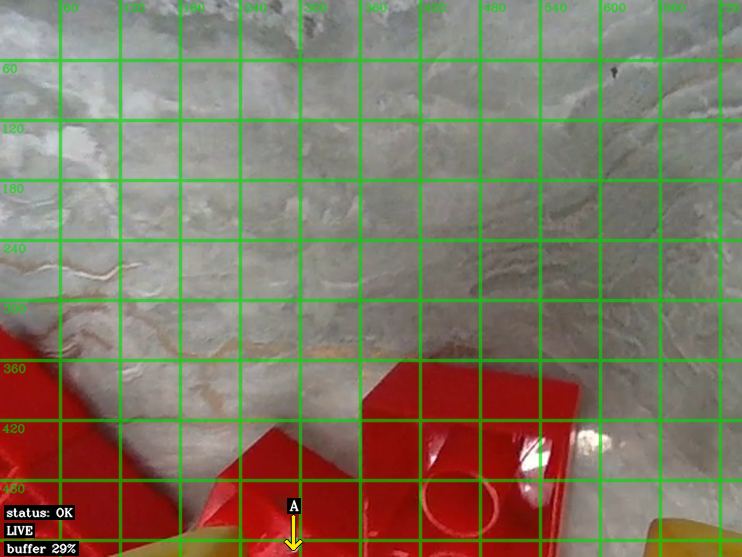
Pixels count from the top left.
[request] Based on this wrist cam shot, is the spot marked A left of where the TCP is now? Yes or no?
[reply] Yes
